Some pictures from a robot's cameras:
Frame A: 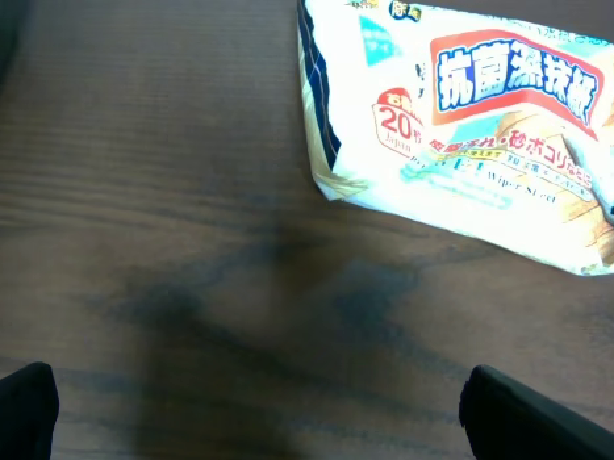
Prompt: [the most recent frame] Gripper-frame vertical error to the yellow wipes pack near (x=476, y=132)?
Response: I'd say 3.4 centimeters up.

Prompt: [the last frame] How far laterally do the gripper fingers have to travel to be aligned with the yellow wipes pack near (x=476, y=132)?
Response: Roughly 9.3 centimeters right for the yellow wipes pack near (x=476, y=132).

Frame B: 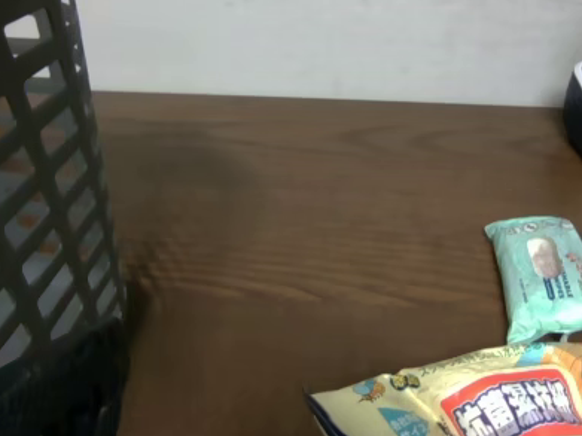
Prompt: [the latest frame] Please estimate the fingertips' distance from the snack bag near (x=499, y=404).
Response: Looks like 21.3 centimeters.

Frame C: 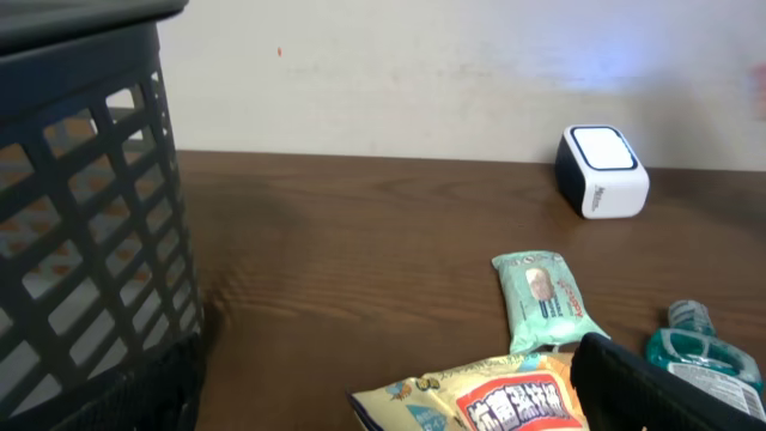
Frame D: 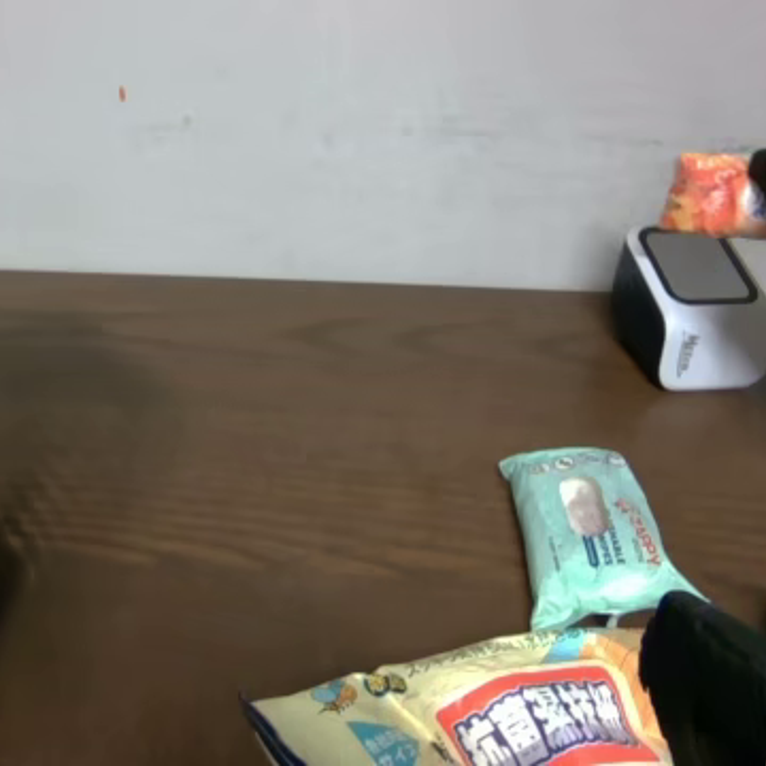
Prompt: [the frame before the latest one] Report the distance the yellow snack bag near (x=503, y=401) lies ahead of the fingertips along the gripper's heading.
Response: The yellow snack bag near (x=503, y=401) is 11.3 centimeters ahead.

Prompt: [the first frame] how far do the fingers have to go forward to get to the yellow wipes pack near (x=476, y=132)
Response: The yellow wipes pack near (x=476, y=132): 10.9 centimeters.

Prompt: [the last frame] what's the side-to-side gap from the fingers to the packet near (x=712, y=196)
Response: Approximately 24.6 centimeters right.

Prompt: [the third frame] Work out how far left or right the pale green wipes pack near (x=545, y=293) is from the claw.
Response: Approximately 14.8 centimeters right.

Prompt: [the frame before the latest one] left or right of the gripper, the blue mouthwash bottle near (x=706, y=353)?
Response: Hmm, right.

